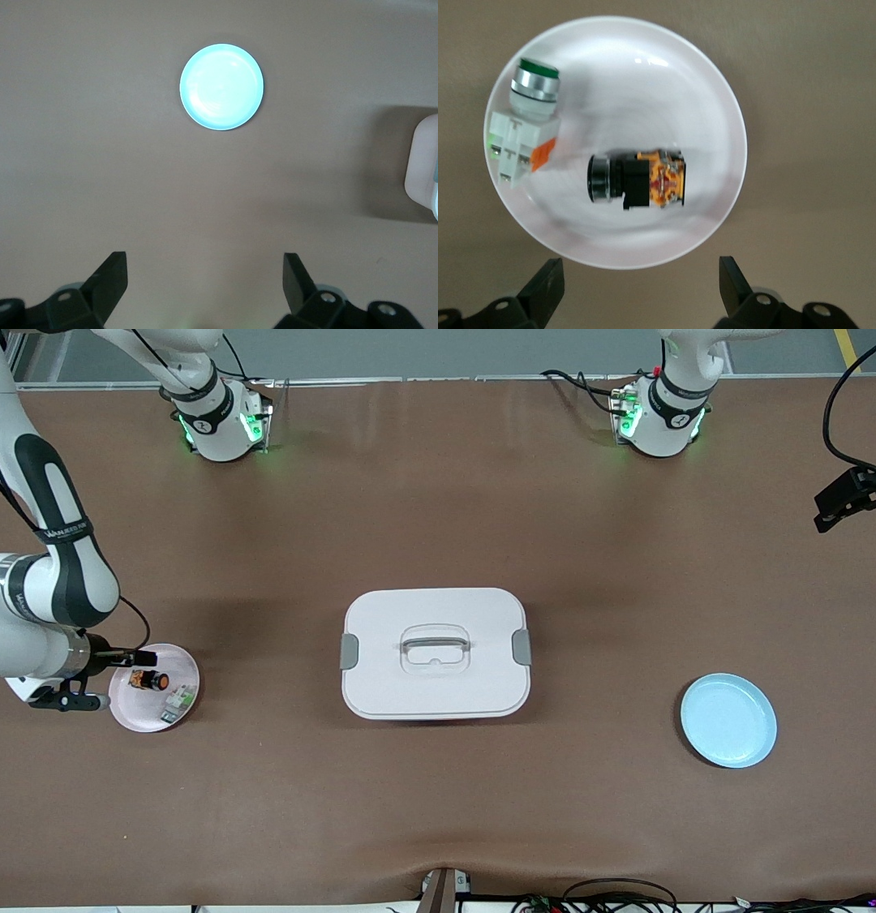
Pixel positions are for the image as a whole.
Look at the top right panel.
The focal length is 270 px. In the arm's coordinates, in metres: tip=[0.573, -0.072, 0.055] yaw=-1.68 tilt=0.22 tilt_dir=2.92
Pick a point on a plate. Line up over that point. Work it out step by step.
Plate: at (712, 103)
Going straight down, the gripper lands at: (646, 214)
Gap right in the picture ~ 0.047 m
Gap up in the picture ~ 0.091 m
Picture right, in the arm's axes = (cos(yaw), sin(yaw)) = (cos(-1.68), sin(-1.68)) = (-0.109, -0.994)
Picture up, in the arm's axes = (-sin(yaw), cos(yaw)) = (0.994, -0.109)
Move = gap right * picture right + gap up * picture up = 0.047 * (-0.109, -0.994) + 0.091 * (0.994, -0.109) = (0.085, -0.057) m
New position = tip + move = (0.573, -0.072) + (0.085, -0.057) = (0.658, -0.129) m
Distance to move = sqrt(0.085**2 + (-0.057)**2) = 0.102 m
Already lined up (within 0.02 m)? 0.102 >= 0.02, so no
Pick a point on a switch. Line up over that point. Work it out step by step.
Switch: at (640, 180)
Going straight down, the gripper lands at: (646, 214)
Gap right in the picture ~ -0.002 m
Gap up in the picture ~ 0.042 m
Picture right, in the arm's axes = (cos(yaw), sin(yaw)) = (cos(-1.68), sin(-1.68)) = (-0.109, -0.994)
Picture up, in the arm's axes = (-sin(yaw), cos(yaw)) = (0.994, -0.109)
Move = gap right * picture right + gap up * picture up = -0.002 * (-0.109, -0.994) + 0.042 * (0.994, -0.109) = (0.042, -0.003) m
New position = tip + move = (0.573, -0.072) + (0.042, -0.003) = (0.615, -0.075) m
Distance to move = sqrt(0.042**2 + (-0.003)**2) = 0.042 m
Already lined up (within 0.02 m)? 0.042 >= 0.02, so no
